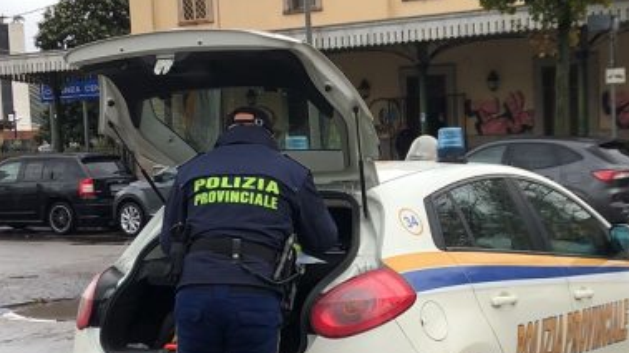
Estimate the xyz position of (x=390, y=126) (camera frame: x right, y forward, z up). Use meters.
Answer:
(2.06, 30.88, 1.34)

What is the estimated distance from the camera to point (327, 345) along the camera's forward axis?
166 inches

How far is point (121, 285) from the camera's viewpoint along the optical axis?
186 inches

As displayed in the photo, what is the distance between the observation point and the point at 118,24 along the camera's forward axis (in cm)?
4964

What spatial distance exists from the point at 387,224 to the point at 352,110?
48 cm

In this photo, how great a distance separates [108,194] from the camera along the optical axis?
2168 centimetres

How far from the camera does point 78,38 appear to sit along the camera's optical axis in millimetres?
48111

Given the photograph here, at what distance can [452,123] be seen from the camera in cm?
2989

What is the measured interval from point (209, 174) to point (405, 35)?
21002mm

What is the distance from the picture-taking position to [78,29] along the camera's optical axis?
48.8 metres

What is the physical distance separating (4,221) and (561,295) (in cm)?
1904

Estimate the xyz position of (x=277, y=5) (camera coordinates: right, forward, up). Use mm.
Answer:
(-976, 31628, 4640)

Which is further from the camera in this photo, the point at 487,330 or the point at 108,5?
the point at 108,5

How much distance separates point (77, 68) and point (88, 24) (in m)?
45.0

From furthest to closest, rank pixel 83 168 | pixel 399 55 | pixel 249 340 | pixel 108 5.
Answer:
1. pixel 108 5
2. pixel 399 55
3. pixel 83 168
4. pixel 249 340

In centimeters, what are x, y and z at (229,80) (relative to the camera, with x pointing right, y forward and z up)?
(-37, 506, 42)

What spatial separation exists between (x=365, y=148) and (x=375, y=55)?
26.6 metres

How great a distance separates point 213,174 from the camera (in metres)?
4.20

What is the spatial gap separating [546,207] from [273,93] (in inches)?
62.7

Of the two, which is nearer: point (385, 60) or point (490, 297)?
point (490, 297)

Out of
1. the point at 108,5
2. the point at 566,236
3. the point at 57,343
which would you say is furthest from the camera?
the point at 108,5

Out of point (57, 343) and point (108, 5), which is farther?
point (108, 5)

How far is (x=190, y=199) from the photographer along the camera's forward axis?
4238mm
